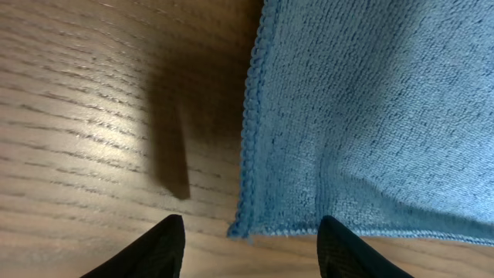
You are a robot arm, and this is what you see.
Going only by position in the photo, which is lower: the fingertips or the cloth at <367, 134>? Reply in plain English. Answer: The fingertips are lower in the photo.
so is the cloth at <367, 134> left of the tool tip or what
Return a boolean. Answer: false
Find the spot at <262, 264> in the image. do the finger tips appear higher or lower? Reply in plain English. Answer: The finger tips are higher in the image.
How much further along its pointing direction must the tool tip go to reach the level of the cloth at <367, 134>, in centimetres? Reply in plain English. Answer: Depth-wise, along the approach, the cloth at <367, 134> lies in front of the fingers by 2.6 centimetres.
